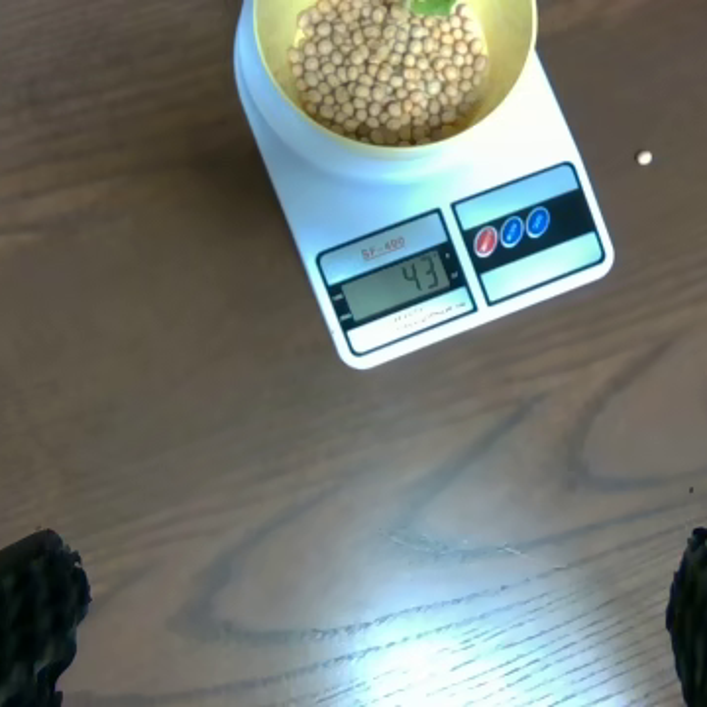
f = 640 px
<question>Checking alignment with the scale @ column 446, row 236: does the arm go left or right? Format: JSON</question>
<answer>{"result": "right"}</answer>
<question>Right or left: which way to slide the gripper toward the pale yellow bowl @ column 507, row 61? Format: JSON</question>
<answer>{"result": "right"}</answer>
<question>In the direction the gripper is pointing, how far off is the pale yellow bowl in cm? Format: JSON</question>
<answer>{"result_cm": 24}</answer>
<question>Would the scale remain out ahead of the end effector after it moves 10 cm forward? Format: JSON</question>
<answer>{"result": true}</answer>
